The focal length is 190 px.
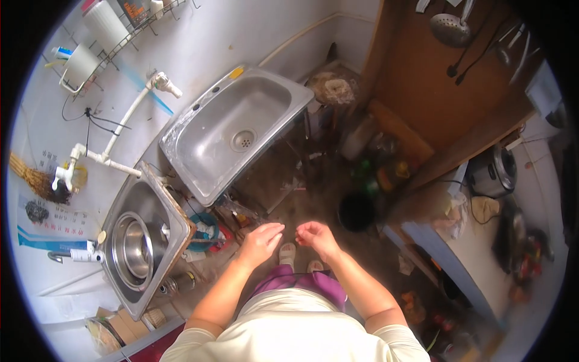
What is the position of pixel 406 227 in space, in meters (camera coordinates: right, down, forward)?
(0.586, 0.185, 0.817)

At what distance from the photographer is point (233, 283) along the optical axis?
0.354 metres

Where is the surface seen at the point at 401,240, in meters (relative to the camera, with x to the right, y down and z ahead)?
(0.734, 0.331, 1.070)

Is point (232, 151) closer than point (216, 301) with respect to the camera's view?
No

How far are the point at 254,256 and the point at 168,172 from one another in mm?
567

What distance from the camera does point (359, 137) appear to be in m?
1.102

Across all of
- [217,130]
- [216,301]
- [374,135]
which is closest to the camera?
[216,301]

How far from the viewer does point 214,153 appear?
633mm

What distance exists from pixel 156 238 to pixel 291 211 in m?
0.916

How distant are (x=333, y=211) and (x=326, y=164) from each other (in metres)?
0.339

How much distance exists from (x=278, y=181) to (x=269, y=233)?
0.889 m

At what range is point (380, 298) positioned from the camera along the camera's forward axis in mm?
316

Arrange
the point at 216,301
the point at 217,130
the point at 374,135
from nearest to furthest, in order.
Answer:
the point at 216,301 < the point at 217,130 < the point at 374,135

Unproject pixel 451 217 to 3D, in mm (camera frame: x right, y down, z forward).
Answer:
(626, 105, 523)

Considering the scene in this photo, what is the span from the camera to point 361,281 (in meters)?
0.349

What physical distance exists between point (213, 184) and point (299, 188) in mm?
874

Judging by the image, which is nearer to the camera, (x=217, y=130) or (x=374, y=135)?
(x=217, y=130)

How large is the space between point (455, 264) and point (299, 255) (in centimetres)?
106.4

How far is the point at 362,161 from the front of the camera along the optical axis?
1.156 metres

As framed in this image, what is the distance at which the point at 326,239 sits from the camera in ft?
1.376

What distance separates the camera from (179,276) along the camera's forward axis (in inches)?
42.83

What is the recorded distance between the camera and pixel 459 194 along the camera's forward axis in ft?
1.672
